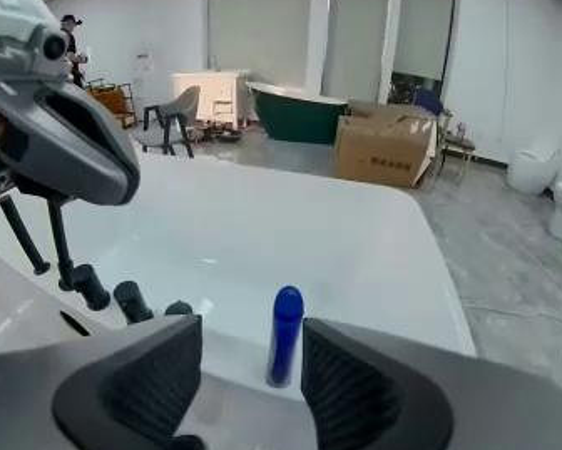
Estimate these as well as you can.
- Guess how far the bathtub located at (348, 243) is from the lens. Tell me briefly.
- Maybe 97 centimeters.
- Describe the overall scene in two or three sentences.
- A robot gripper is positioned at a large, glossy white tub in a room with a grey floor. Behind it are a grey chair, a white cabinet, a dark green tub and a big cardboard box. A person in dark clothes and a cap stands in the far left background.
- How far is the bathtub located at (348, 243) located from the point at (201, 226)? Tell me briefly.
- Straight line: 63 centimeters.
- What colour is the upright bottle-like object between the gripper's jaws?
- It is blue.
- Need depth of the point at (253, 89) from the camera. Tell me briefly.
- Around 296 centimeters.
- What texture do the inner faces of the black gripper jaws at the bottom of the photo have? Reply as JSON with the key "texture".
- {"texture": "ridged"}
